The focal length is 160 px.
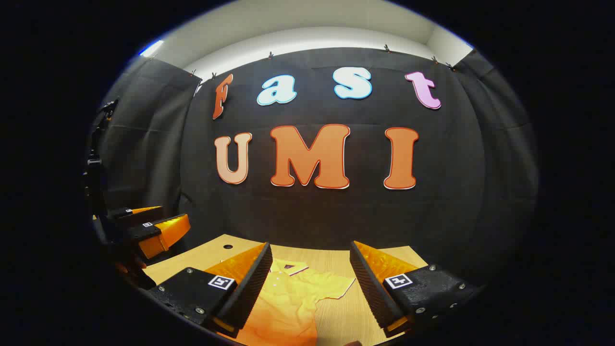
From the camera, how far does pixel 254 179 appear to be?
2.346 feet

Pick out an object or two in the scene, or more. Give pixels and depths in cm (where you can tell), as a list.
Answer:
- shirt [288,298]
- table [201,256]: 48.9 cm

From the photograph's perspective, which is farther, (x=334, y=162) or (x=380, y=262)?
(x=334, y=162)

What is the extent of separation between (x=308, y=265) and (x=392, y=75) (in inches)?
42.50

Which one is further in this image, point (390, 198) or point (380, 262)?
point (390, 198)

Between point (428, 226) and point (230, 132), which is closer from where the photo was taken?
point (428, 226)

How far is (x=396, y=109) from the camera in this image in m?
0.543

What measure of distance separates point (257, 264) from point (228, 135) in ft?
2.668

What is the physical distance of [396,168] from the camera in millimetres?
574

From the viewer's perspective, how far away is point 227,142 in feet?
2.373

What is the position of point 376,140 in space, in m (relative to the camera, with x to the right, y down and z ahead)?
(0.286, -0.174, 0.579)

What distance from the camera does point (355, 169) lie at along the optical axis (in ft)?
2.004

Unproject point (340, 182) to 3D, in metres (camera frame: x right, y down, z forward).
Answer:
(0.136, 0.025, 0.629)

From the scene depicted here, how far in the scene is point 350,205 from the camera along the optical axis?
0.635 metres

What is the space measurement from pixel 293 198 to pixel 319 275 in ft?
1.284

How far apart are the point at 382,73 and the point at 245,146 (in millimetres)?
813

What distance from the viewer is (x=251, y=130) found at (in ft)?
2.284

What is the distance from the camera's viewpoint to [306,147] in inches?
25.26
